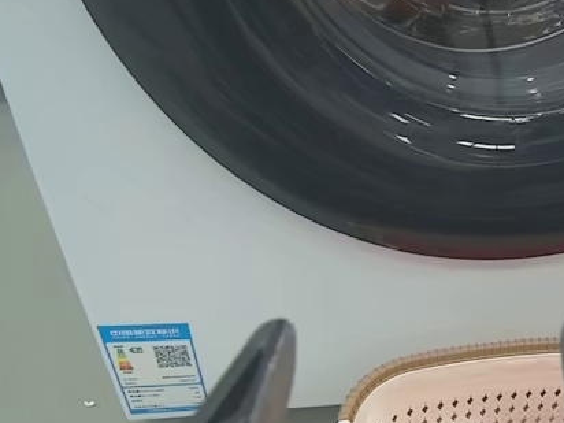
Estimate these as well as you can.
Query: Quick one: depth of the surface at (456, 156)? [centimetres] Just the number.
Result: 43.9
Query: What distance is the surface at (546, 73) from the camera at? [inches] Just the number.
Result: 17.3
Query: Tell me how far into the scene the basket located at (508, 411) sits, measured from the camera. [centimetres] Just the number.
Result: 50.5
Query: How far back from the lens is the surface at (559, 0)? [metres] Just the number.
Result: 0.444
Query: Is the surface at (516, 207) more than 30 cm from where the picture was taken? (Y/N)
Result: Y.
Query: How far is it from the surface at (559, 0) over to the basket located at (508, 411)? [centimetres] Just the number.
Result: 31.3
